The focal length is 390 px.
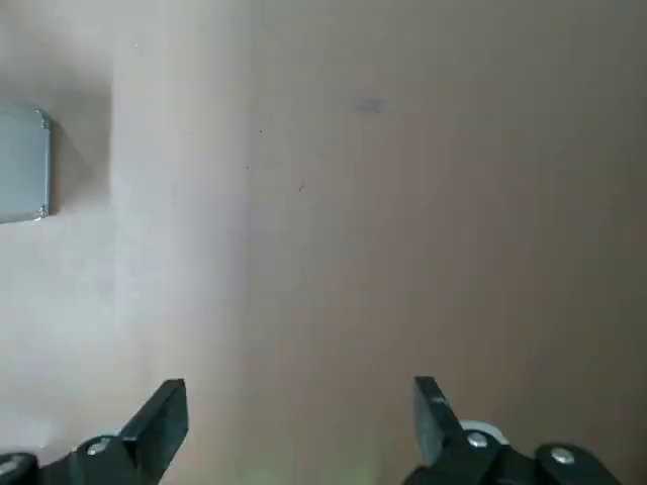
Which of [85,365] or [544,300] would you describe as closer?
[544,300]

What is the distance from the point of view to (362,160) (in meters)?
0.569

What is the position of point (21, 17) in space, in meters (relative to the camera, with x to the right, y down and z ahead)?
(-0.436, -0.326, 0.562)

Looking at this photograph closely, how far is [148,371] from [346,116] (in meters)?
0.515

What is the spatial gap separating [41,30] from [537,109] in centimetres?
71.8

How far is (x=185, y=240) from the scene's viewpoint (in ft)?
1.981

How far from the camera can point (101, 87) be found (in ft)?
1.877

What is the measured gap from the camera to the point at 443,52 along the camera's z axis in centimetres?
53.9

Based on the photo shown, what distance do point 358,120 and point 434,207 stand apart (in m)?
0.168

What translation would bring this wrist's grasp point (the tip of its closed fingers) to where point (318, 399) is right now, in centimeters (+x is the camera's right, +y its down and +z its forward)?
(-0.1, 19.9, 48.0)

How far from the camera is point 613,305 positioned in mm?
586

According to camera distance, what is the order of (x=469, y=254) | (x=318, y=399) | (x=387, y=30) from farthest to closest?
(x=318, y=399) > (x=469, y=254) > (x=387, y=30)

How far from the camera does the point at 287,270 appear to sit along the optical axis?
23.72 inches

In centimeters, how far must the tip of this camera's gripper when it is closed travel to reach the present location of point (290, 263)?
44.8

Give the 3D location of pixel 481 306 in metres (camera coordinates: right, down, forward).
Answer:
(0.240, 0.096, 0.597)

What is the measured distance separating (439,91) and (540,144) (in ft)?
0.536

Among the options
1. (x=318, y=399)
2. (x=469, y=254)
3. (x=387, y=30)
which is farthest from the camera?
(x=318, y=399)

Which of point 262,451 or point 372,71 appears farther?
point 262,451

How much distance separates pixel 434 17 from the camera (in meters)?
0.532

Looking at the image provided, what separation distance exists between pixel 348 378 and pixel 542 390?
30.7 cm

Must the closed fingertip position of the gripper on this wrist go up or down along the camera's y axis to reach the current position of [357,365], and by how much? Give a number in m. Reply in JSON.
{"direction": "down", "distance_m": 0.138}

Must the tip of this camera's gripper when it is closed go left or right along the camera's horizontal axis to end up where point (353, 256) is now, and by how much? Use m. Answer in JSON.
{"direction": "right", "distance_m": 0.052}

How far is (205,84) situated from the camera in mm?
563

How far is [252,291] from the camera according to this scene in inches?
24.05

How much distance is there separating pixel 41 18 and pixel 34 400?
60.7 centimetres

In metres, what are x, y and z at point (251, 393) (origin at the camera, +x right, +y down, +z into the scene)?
(-0.121, 0.245, 0.640)
